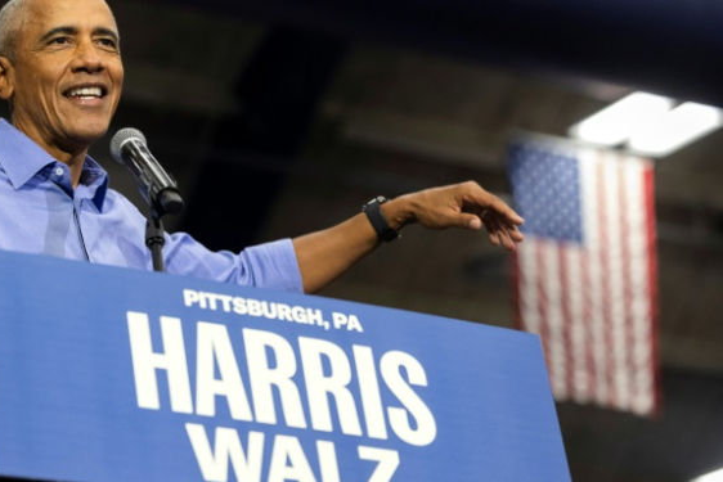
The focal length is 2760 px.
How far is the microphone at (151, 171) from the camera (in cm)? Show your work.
Edge pixels: (118, 130), (175, 214)
Physical size parallel to the image plane ≈ 12.6 cm
Size in the image = √((175 − 118)² + (214 − 130)²) = 102 px
Depth = focal length × physical size ÷ size in the image = 2760 × 12.6 ÷ 102 = 340.9 cm
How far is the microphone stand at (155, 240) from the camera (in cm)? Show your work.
Edge pixels: (155, 210), (155, 271)
Physical size parallel to the image plane ≈ 7.5 cm
Size in the image = 271 − 210 = 61 px
Depth = focal length × physical size ÷ size in the image = 2760 × 7.5 ÷ 61 = 339.3 cm
